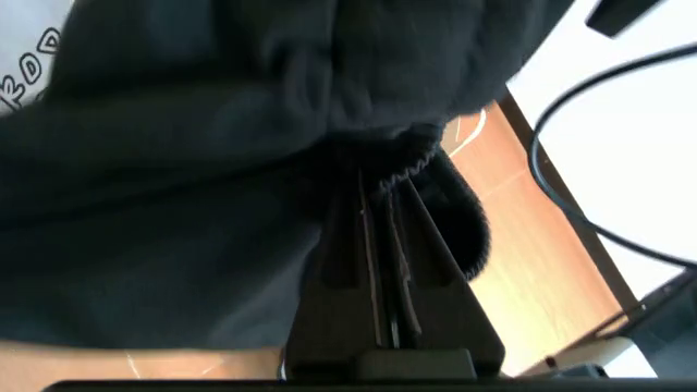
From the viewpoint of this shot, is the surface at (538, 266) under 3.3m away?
yes
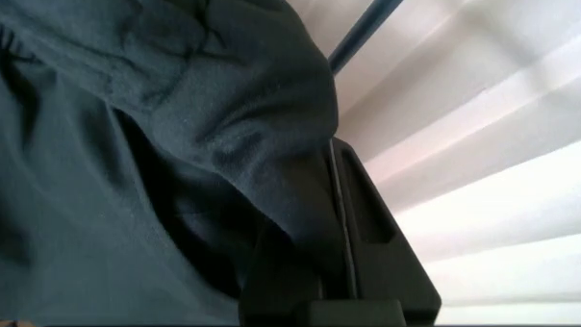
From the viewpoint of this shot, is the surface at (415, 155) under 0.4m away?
no
